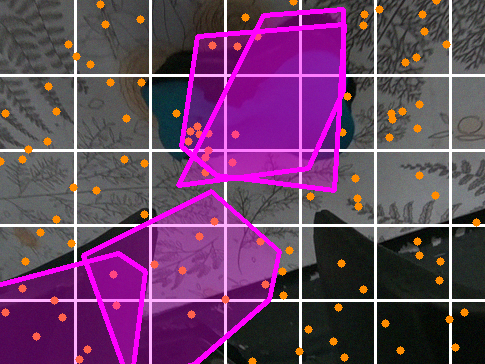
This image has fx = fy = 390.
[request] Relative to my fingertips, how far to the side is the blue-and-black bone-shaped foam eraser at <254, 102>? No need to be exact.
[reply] 6 mm right
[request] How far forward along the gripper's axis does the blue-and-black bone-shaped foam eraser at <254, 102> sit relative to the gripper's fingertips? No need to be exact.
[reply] 13 mm
